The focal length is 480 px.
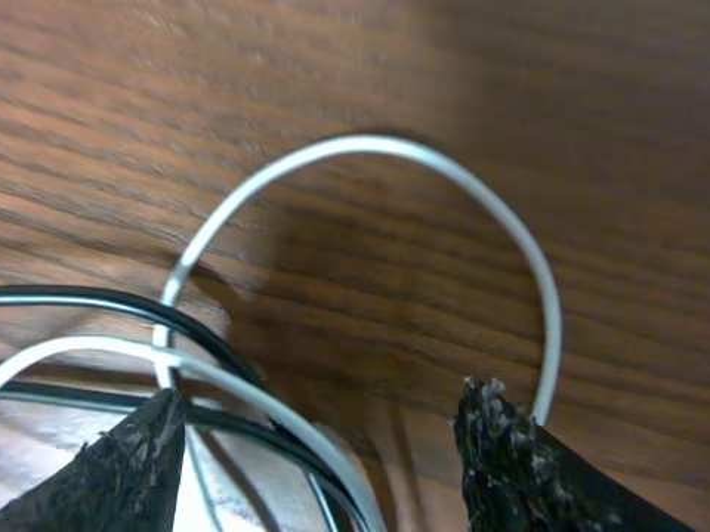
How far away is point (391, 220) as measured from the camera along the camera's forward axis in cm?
11.9

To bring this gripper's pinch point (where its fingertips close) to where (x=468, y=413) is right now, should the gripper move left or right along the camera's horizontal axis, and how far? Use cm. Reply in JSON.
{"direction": "right", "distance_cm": 2.9}

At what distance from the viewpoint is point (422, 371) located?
0.119 metres

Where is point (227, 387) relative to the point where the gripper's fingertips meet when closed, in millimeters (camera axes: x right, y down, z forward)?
(-22, -6, 17)

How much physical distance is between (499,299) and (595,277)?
2.5 centimetres

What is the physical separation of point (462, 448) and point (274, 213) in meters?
0.066

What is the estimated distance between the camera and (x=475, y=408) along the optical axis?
0.086 m

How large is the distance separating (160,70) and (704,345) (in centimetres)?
15.1

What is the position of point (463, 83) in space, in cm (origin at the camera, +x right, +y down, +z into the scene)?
(2.7, -4.5, 12.1)

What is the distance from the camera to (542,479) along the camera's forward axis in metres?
0.064

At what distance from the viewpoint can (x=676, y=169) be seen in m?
0.126

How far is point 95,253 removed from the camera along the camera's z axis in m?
0.111

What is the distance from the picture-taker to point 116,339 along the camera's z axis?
112mm

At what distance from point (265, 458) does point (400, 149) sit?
0.269 ft

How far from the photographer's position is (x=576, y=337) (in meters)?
0.123

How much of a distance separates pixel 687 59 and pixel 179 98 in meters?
0.127

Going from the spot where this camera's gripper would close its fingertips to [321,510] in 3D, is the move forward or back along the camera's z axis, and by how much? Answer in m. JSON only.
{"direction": "forward", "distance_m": 0.022}

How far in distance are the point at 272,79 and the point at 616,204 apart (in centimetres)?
9.0

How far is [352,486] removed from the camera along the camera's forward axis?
0.113 metres

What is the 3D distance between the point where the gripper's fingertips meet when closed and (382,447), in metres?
0.030

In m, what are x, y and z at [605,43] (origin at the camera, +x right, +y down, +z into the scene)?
(0.062, -0.056, 0.125)

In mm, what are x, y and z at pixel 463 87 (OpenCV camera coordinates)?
(27, -44, 121)
